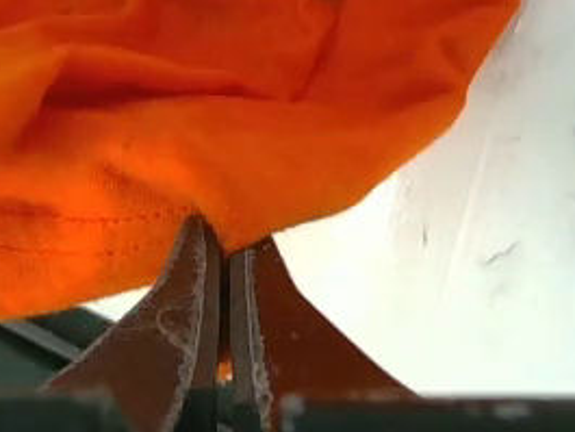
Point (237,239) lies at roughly 13.2 cm from the camera.
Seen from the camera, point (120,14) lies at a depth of 27.0 cm.
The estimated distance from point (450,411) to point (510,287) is 23.6 cm.
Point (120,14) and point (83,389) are 21.1 cm apart.
